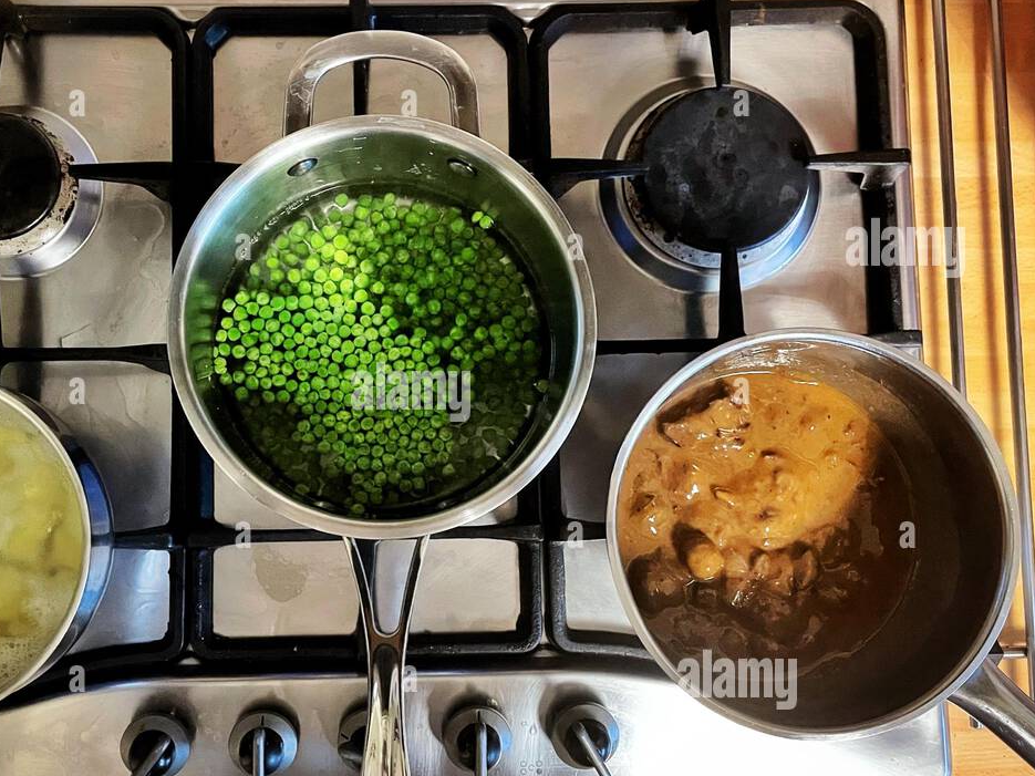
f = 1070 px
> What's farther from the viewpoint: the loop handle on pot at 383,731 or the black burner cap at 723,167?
the black burner cap
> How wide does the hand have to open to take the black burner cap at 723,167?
8.9 centimeters
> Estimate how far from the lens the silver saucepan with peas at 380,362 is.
52.0 centimeters
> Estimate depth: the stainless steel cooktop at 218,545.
51.5 centimeters
